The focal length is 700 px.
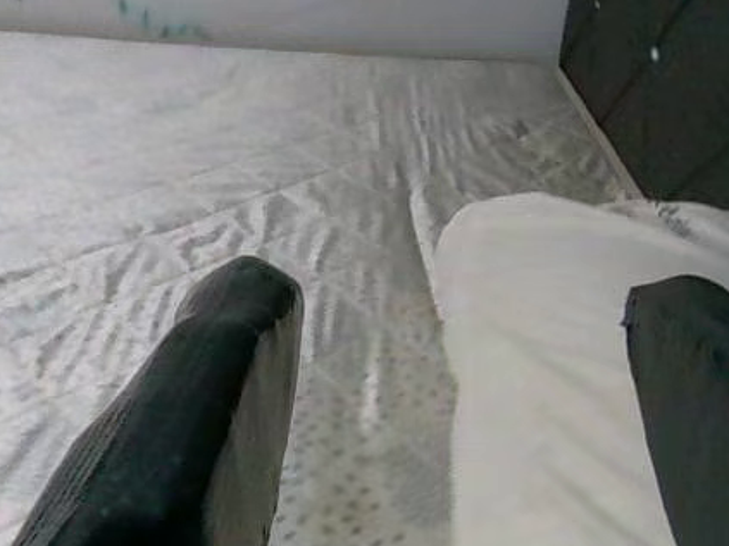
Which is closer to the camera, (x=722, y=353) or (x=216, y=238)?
(x=722, y=353)

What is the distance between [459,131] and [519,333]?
604 mm

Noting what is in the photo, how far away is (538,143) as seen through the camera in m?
1.028

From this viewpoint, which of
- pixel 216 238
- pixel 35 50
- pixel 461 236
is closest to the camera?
pixel 461 236

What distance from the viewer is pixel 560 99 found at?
3.831 feet

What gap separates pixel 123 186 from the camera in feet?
2.907

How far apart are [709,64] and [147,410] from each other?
0.848 metres

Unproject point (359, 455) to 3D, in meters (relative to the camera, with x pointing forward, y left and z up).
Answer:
(0.568, 0.004, -0.146)

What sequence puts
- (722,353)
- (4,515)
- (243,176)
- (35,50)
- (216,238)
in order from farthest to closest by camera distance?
1. (35,50)
2. (243,176)
3. (216,238)
4. (4,515)
5. (722,353)

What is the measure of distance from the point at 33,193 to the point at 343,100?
0.483 m

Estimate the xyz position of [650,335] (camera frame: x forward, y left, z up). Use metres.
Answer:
(0.097, -0.040, -0.009)

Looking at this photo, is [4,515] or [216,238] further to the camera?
[216,238]

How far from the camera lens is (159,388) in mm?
68

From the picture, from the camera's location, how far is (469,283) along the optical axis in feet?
1.996

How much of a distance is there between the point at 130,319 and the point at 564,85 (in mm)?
867

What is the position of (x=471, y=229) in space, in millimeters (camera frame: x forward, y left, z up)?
(687, -105, 42)

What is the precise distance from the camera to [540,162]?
0.984m

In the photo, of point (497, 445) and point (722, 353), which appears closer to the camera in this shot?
point (722, 353)

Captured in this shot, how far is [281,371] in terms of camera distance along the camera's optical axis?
0.088 m

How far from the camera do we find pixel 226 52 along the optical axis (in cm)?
128.2

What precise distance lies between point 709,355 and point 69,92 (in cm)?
118.4

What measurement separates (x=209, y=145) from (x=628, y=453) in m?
0.752

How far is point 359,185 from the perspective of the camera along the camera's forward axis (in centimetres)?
91.7
